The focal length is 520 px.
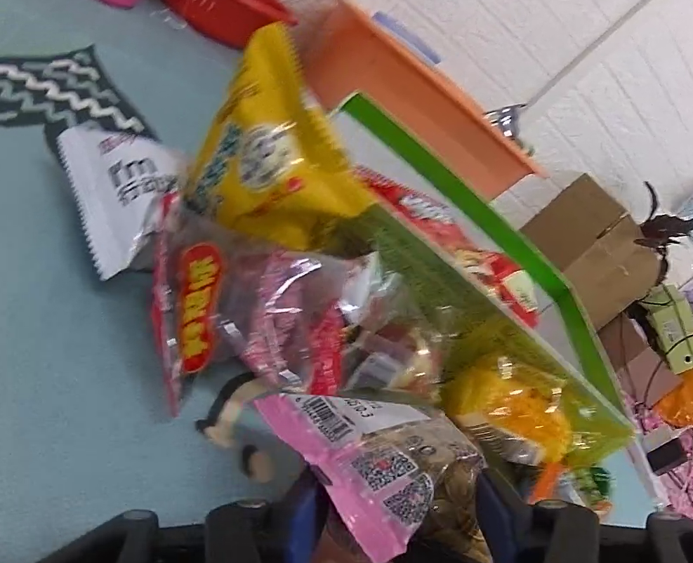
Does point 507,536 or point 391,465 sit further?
point 391,465

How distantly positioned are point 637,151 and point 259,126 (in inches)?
37.98

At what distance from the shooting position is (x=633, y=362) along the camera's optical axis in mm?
961

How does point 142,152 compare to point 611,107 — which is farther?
point 611,107

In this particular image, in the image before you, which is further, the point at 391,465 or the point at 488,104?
the point at 488,104

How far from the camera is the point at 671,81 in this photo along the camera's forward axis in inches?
31.22

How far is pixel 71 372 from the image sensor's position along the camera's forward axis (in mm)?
153

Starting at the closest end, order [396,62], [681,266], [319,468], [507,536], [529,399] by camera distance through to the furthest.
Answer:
[507,536] → [319,468] → [529,399] → [396,62] → [681,266]

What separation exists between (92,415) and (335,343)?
10.4 centimetres

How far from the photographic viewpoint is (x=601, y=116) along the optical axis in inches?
32.90

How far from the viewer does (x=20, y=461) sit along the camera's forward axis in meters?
0.120

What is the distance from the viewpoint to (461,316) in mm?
264

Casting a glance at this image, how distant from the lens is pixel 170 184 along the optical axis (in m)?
0.200

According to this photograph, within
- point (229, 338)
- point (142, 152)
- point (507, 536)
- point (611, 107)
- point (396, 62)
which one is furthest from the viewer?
point (611, 107)

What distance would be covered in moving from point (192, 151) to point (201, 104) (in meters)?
0.077

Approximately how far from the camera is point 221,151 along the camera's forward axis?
0.599 feet

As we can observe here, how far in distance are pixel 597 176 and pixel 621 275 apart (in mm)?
202

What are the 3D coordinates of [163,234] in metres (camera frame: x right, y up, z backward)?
(-0.066, 0.018, -0.182)

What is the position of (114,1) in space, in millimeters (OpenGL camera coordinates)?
(-221, 268, -404)

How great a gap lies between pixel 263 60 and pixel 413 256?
0.396ft

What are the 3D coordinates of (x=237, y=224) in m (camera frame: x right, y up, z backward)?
(-0.038, 0.021, -0.181)

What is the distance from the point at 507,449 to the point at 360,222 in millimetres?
135

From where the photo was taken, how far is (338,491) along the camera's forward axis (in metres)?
0.119
